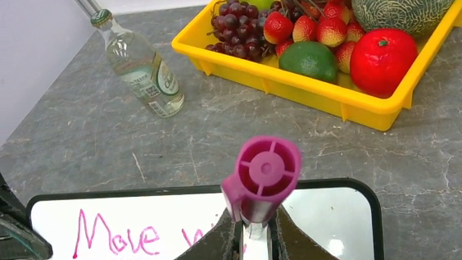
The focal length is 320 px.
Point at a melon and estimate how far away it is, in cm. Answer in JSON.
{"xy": [408, 1], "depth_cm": 35.1}
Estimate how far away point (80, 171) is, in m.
0.511
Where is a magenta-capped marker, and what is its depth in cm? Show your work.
Location: (264, 177)
Edges: (235, 165), (288, 195)
Size in the image = sqrt((288 - 235)^2 + (195 - 165)^2) = 61 px
Actual size ≈ 1.3 cm
Distance from the camera = focal length * actual size / size in the image = 320 * 1.3 / 61 = 6.8 cm
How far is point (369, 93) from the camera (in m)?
0.374
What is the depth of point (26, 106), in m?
0.716
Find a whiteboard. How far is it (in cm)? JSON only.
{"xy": [104, 229], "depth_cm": 25.7}
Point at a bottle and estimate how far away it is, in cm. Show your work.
Location: (135, 61)
Edges: (93, 14), (178, 109)
Size in the image = sqrt((178 - 93)^2 + (109 - 14)^2) = 127 px
Actual size ≈ 16.7 cm
Distance from the camera = focal length * actual size / size in the image = 320 * 16.7 / 127 = 42.1 cm
